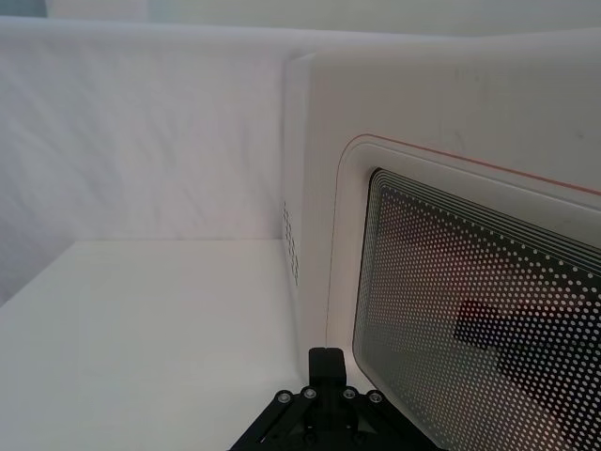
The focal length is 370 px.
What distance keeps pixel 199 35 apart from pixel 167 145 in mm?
147

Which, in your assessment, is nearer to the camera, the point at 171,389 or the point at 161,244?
the point at 171,389

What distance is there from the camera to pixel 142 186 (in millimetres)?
528

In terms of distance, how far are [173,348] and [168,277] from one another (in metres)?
0.129

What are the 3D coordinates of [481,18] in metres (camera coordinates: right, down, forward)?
(0.289, -0.337, 0.600)

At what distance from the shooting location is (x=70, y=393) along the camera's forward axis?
30.0cm

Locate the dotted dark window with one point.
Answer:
[469, 328]

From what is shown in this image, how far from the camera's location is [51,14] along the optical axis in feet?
1.796

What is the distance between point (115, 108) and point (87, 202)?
5.59 inches

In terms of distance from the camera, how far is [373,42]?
1.605ft

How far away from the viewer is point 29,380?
1.014 ft

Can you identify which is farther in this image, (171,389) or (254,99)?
(254,99)

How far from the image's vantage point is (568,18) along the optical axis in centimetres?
62.5

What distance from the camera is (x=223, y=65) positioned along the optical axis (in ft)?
1.556

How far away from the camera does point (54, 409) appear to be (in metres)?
0.287

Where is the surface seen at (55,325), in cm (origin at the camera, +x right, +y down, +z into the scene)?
(-24.9, 10.0, 37.0)

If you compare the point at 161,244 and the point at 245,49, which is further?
the point at 161,244

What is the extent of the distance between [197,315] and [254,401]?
0.429ft
